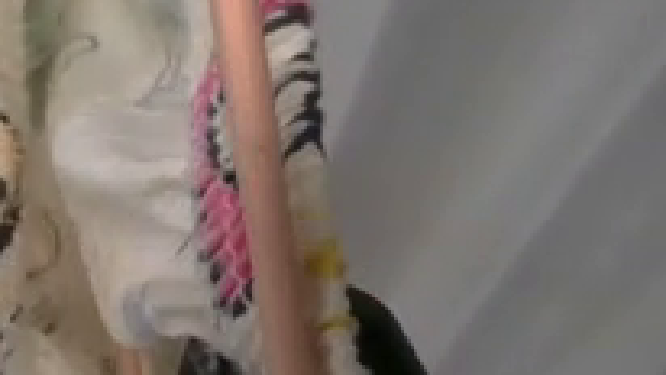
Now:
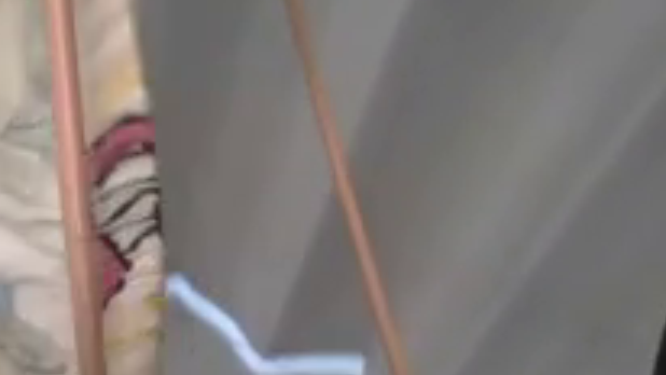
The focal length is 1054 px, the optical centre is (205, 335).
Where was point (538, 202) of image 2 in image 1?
[539, 167]
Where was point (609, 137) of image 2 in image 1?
[613, 102]
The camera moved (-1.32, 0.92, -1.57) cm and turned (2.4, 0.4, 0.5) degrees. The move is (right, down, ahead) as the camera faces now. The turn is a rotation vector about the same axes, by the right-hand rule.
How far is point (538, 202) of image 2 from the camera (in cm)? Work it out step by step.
Match in image 1: (539, 167)
Lens distortion: small
With the camera's turn undone = (539, 167) rotated by (-2.4, -0.4, -0.5) degrees = (528, 209)
Disparity in x = 528 − 538 = -10 px
Pixels from centre = 528 − 205 = 323 px
Depth = (focal length × move right − pixels from centre × move ahead) ÷ disparity = (1054 × (-1.32) − 323 × (-1.57)) ÷ (-10) = (-1391.28 − (-507.11)) ÷ (-10) = -884.17 ÷ (-10) = 88.4 cm
